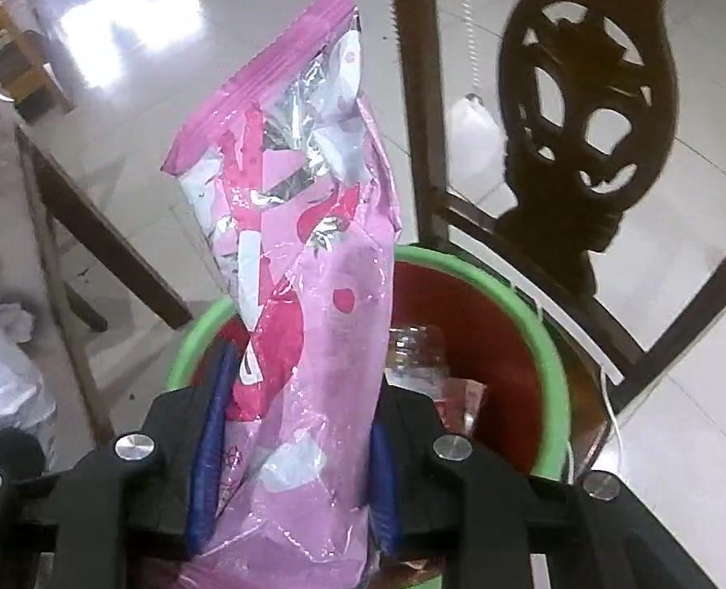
What's the distance from my viewpoint to the glossy pink wrapper at [299, 325]? Round it.
=> 0.10 m
Okay, how far behind the spot at pixel [289, 576] does the spot at pixel [15, 459] sit? Round it.
=> 0.03 m
How far is the glossy pink wrapper at [299, 325] located from the dark brown carved wooden chair at [585, 137]? Round it.
=> 0.36 m
how much deeper in the frame is the spot at pixel [129, 199] than the dark brown carved wooden chair at [585, 137]
Round it.
=> 1.04 m
What's the distance from my viewpoint to the spot at pixel [22, 267]? Round it.
=> 0.33 m
What's the camera's distance to the spot at pixel [619, 351]? Round it.
=> 0.47 m
Depth to the spot at pixel [487, 298], please. Round it.
=> 0.33 m
From where this photo was taken, how far away is the spot at pixel [602, 0]? Round it.
=> 0.27 m
